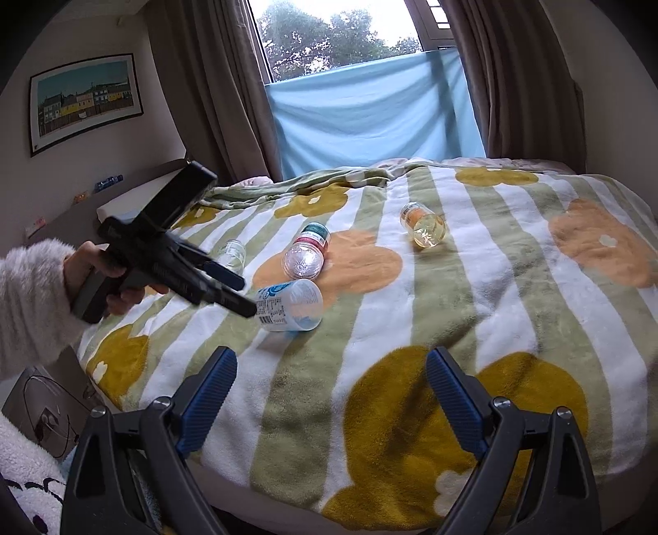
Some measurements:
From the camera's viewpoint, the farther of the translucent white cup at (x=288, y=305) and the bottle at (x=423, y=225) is the bottle.
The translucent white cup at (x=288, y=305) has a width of 2.1 inches.
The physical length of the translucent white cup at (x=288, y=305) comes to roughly 3.0 inches.
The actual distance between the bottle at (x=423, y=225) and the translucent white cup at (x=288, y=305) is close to 10.0 inches.
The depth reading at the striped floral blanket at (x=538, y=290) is 9.2 inches.
